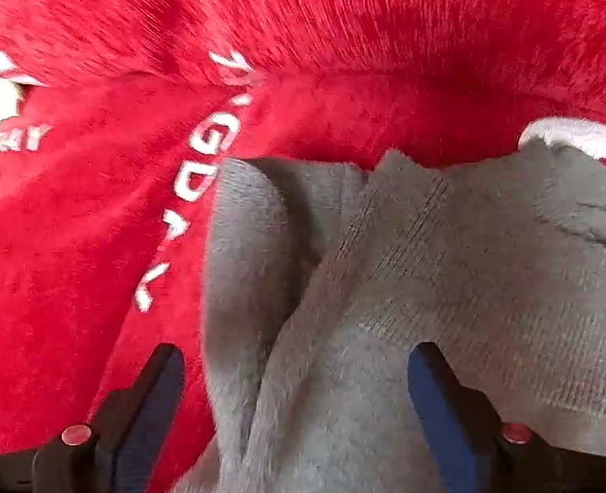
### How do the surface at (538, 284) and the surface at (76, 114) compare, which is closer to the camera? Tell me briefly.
The surface at (538, 284).

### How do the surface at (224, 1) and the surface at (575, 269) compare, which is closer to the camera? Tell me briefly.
The surface at (575, 269).

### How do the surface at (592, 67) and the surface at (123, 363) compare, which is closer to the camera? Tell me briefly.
The surface at (592, 67).

